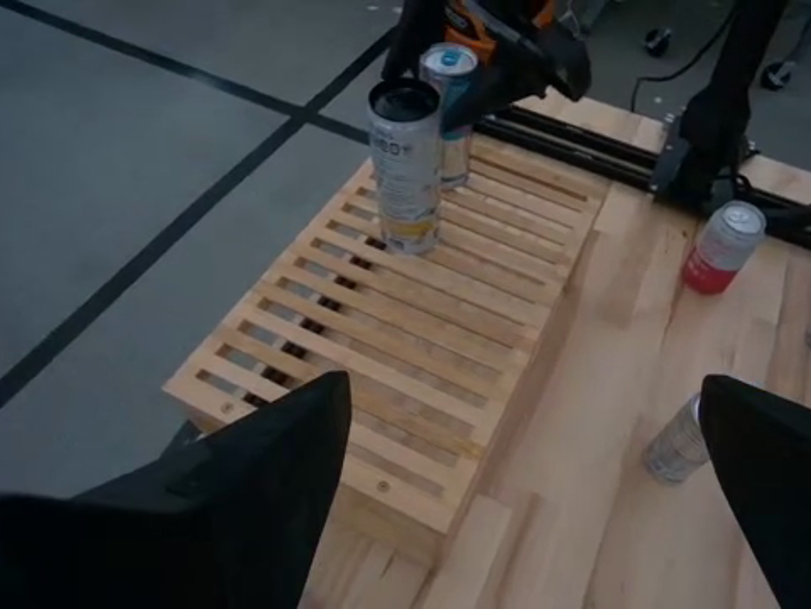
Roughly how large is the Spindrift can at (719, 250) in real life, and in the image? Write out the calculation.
True size ≈ 12.7 cm
Opposite edges: (692, 286), (753, 207)
Size in the image = √((753 − 692)² + (286 − 207)²) = 100 px
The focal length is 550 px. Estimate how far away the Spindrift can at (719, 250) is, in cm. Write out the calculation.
Depth = focal length × true size / size in the image = 550 × 12.7 / 100 = 69.8 cm
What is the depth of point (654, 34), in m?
2.654
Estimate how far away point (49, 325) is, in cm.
152.5
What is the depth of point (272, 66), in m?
2.303
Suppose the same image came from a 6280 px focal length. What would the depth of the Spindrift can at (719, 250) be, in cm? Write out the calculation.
Depth = focal length × true size / size in the image = 6280 × 12.7 / 100 = 797.6 cm
